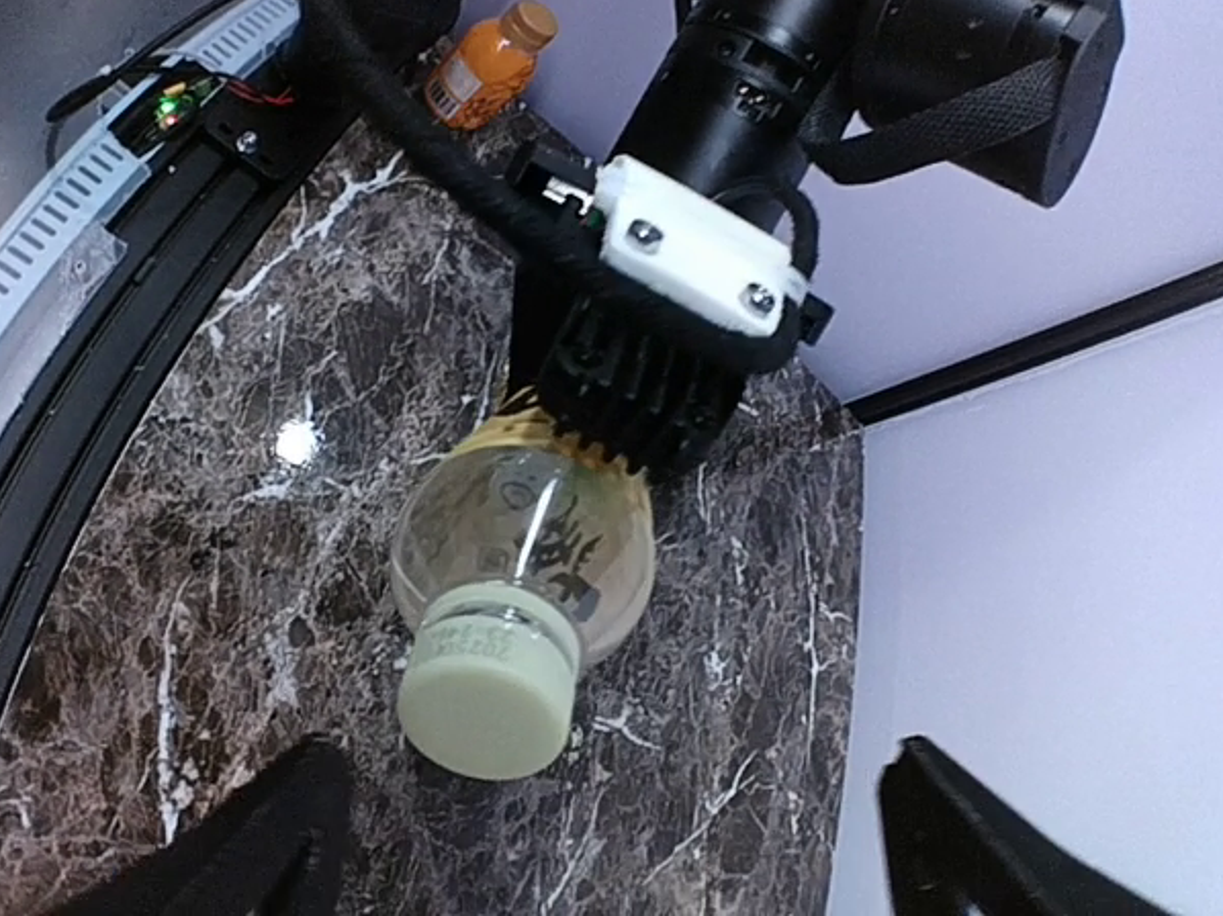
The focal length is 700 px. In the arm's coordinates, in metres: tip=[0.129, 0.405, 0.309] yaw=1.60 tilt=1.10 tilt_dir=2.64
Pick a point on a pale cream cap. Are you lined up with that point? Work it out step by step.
Pale cream cap: at (487, 690)
Spot straight below the gripper: (523, 774)
Offset right in the picture ~ -0.012 m
Offset up in the picture ~ 0.014 m
Picture right, in the arm's axes = (cos(yaw), sin(yaw)) = (cos(1.60), sin(1.60)) = (-0.029, 1.000)
Picture up, in the arm's axes = (-sin(yaw), cos(yaw)) = (-1.000, -0.029)
Move = offset right * picture right + offset up * picture up = -0.012 * (-0.029, 1.000) + 0.014 * (-1.000, -0.029) = (-0.014, -0.012) m
Goal = tip + move = (0.129, 0.405) + (-0.014, -0.012) = (0.115, 0.393) m
Length of the move = sqrt((-0.014)**2 + (-0.012)**2) = 0.018 m
Lined up (within 0.02 m)? 0.018 < 0.02, so yes
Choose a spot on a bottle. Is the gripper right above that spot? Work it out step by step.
Bottle: at (524, 542)
Spot straight below the gripper: (523, 774)
Offset right in the picture ~ 0.001 m
Offset up in the picture ~ 0.042 m
Picture right, in the arm's axes = (cos(yaw), sin(yaw)) = (cos(1.60), sin(1.60)) = (-0.029, 1.000)
Picture up, in the arm's axes = (-sin(yaw), cos(yaw)) = (-1.000, -0.029)
Move = offset right * picture right + offset up * picture up = 0.001 * (-0.029, 1.000) + 0.042 * (-1.000, -0.029) = (-0.042, 0.000) m
Goal = tip + move = (0.129, 0.405) + (-0.042, 0.000) = (0.087, 0.405) m
Length of the move = sqrt((-0.042)**2 + 0.000**2) = 0.042 m
Lined up (within 0.02 m)? 0.042 >= 0.02, so no
